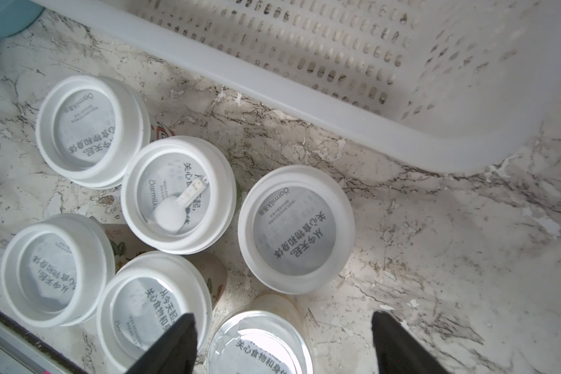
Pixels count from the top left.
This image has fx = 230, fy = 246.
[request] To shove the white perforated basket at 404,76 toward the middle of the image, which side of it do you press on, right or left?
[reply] Right
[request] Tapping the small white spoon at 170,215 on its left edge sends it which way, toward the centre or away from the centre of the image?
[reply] Toward the centre
